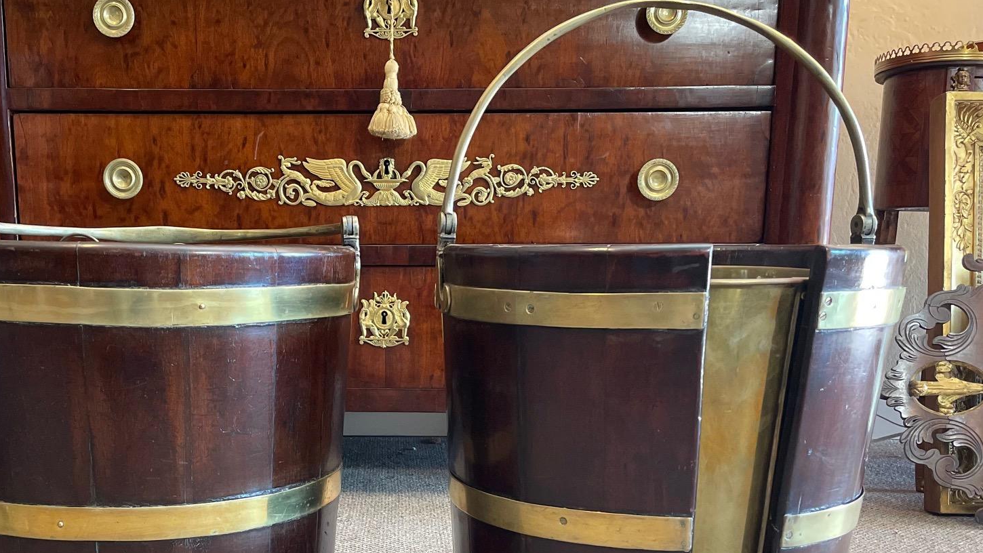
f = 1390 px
measured depth of the brass-bound wooden bucket @ 657,474:
4 feet.
measured depth of the brass band on bucket @ 131,305:
4 feet.
measured depth of the chest drawer @ 329,15:
6 feet.
measured depth of the lower brass band @ 142,515:
4 feet.
measured depth of the brass swing handle @ 685,5:
4 feet.
measured depth of the spot at 432,52:
6 feet.
